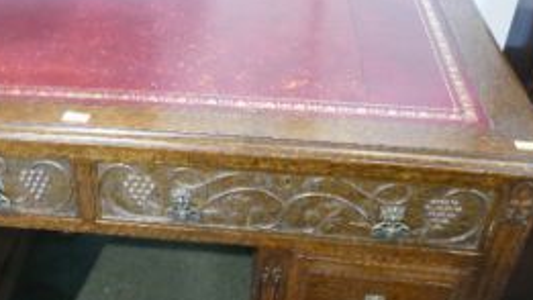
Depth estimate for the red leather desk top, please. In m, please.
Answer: approximately 1.48 meters
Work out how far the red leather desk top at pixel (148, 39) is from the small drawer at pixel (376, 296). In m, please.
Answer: approximately 0.58 meters
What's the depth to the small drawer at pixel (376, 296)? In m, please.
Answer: approximately 1.38 meters
